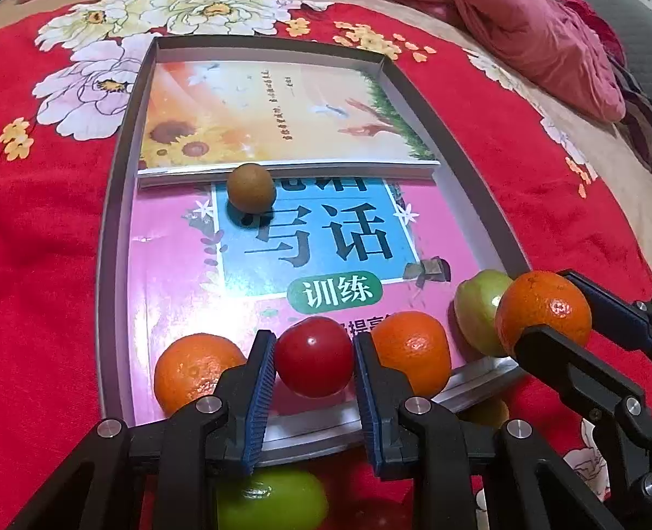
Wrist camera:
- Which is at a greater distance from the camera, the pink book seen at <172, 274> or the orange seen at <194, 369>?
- Measured from the camera, the farther of the pink book seen at <172, 274> and the orange seen at <194, 369> is the pink book.
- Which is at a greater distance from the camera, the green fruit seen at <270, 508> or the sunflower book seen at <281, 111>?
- Measured from the camera, the farther of the green fruit seen at <270, 508> and the sunflower book seen at <281, 111> is the sunflower book.
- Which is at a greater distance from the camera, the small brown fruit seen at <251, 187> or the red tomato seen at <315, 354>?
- Measured from the camera, the farther of the small brown fruit seen at <251, 187> and the red tomato seen at <315, 354> is the small brown fruit.
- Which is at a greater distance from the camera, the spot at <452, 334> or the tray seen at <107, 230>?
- Measured from the camera, the farther of the spot at <452, 334> and the tray seen at <107, 230> is the spot at <452, 334>.
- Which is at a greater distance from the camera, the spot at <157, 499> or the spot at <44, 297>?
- Measured from the camera, the farther of the spot at <157, 499> and the spot at <44, 297> is the spot at <44, 297>.
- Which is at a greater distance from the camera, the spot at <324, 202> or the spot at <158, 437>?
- Measured from the camera, the farther of the spot at <324, 202> and the spot at <158, 437> is the spot at <324, 202>.
